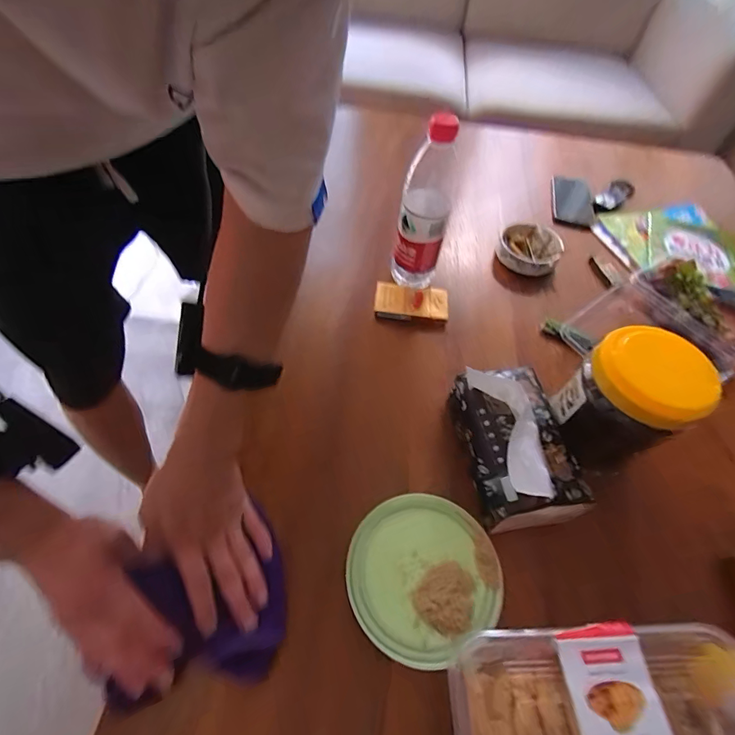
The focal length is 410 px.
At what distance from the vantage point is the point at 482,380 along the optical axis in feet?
1.354

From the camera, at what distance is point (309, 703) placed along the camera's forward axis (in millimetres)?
328

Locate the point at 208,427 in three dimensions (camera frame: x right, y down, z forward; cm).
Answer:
(-13.6, 5.2, 35.1)

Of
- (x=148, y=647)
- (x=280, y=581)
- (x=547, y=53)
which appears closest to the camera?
(x=148, y=647)

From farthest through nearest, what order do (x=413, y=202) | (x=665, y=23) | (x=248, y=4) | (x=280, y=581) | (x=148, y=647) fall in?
(x=665, y=23)
(x=413, y=202)
(x=280, y=581)
(x=148, y=647)
(x=248, y=4)

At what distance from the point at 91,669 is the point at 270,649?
0.451ft

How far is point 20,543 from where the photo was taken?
304 mm

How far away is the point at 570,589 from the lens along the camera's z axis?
37.8cm

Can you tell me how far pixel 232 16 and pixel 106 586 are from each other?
1.266 feet

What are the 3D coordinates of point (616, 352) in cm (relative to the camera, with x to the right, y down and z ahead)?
(21.5, -1.3, 35.5)

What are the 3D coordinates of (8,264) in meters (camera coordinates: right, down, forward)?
(-0.431, -0.123, 0.493)

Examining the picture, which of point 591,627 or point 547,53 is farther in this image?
point 547,53

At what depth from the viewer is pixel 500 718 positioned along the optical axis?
0.267 meters

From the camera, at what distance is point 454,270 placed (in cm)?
61.8

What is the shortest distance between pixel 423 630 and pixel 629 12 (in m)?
1.729

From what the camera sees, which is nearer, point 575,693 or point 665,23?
point 575,693

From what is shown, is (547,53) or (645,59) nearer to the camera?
(645,59)

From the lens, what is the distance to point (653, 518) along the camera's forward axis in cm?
41.9

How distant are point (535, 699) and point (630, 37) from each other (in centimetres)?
169.1

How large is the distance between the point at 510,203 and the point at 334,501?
601mm

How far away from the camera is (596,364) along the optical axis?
1.187 ft

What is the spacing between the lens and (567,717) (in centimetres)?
26.8

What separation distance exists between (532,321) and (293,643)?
0.467 metres
